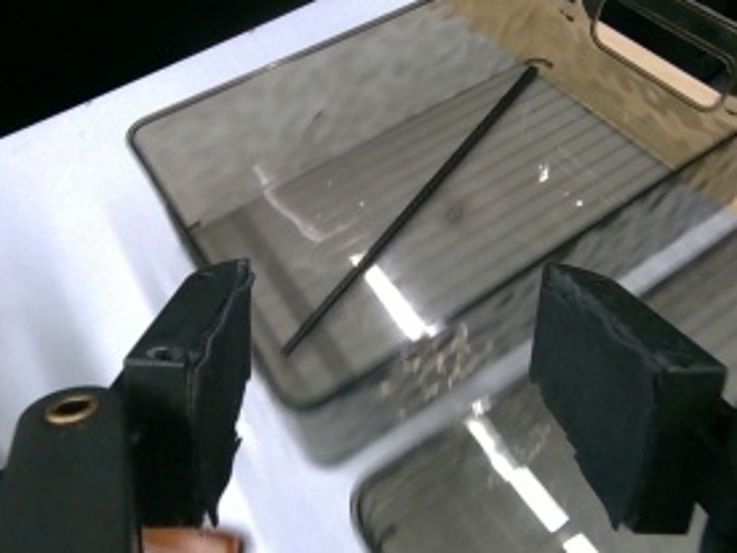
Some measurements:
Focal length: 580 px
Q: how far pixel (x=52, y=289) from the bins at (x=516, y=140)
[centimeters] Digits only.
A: 27.0
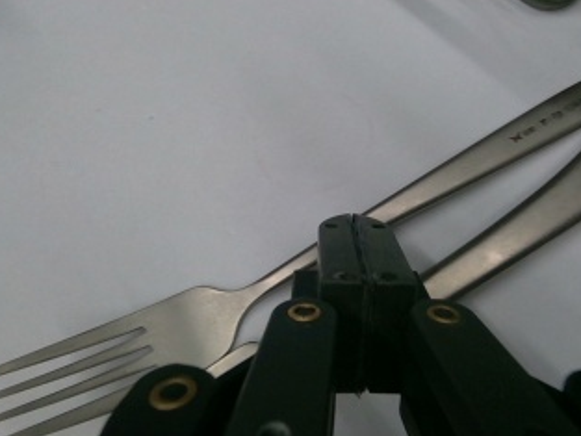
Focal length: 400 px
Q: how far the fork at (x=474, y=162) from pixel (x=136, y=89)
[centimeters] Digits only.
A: 12.3
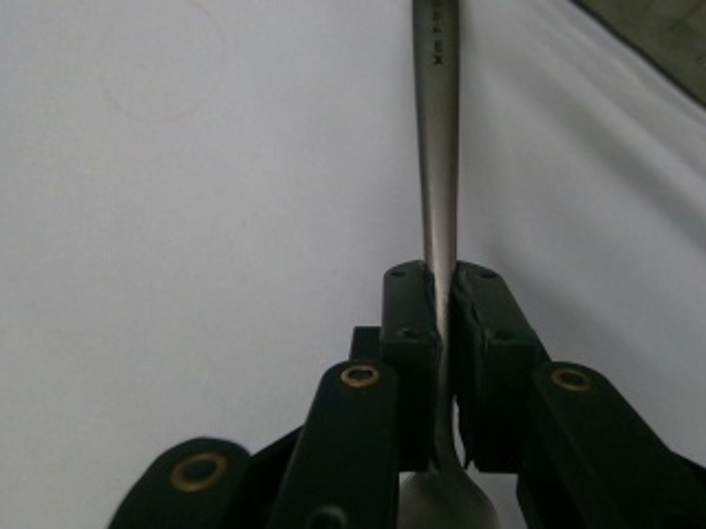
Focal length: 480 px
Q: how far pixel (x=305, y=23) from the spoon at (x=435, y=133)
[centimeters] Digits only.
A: 6.4
